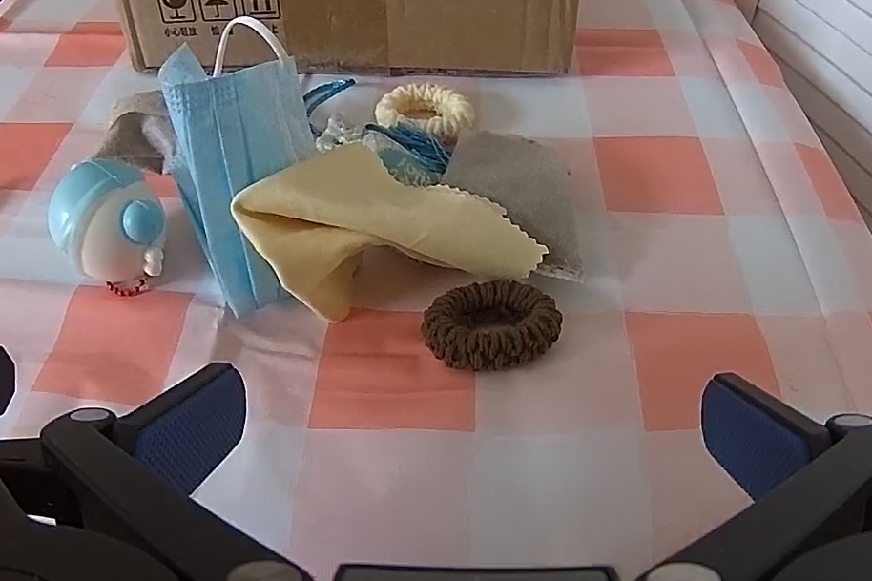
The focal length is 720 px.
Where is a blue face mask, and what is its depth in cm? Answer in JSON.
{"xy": [242, 126], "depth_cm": 23.4}
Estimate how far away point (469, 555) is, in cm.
19.7
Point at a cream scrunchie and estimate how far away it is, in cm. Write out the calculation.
Pixel: (449, 113)
Opposite edges: (383, 98), (474, 124)
Apparent size = √((474 - 383)² + (124 - 98)²) = 95 px
True size ≈ 4.8 cm
Depth = focal length · true size / apparent size = 720 · 4.8 / 95 = 36.4 cm
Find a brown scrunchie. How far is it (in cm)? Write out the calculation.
Pixel: (502, 323)
Opposite edges: (423, 337), (560, 314)
Apparent size = √((560 - 423)² + (337 - 314)²) = 139 px
True size ≈ 4.8 cm
Depth = focal length · true size / apparent size = 720 · 4.8 / 139 = 24.9 cm
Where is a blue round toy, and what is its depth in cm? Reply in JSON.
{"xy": [105, 212], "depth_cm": 24.0}
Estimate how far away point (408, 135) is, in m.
0.325
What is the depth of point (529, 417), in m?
0.230
